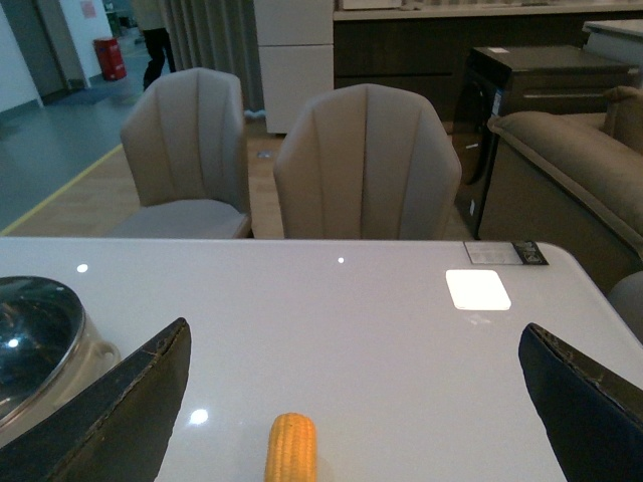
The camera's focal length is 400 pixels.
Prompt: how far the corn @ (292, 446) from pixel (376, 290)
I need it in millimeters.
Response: Estimated: 343 mm.

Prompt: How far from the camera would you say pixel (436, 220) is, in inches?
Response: Depth: 38.5 in.

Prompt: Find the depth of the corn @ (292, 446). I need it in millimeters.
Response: Depth: 369 mm.

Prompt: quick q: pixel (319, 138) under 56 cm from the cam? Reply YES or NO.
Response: NO

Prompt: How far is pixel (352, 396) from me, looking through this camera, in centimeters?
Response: I'd estimate 49.2 cm.

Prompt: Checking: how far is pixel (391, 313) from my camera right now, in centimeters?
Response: Depth: 62.3 cm.

